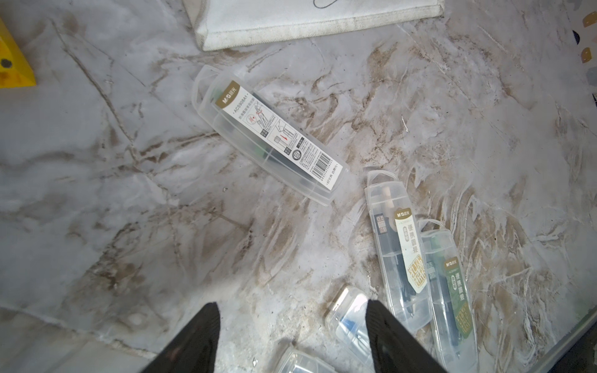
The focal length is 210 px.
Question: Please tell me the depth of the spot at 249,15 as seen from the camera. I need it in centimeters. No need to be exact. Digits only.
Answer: 17

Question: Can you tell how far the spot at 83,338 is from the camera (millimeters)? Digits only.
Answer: 130

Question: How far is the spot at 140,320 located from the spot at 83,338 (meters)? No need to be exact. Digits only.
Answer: 0.03

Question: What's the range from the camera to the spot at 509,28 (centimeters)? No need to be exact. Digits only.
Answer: 33

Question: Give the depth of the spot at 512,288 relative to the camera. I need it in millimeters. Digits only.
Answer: 262

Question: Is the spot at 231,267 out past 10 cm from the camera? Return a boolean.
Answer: true

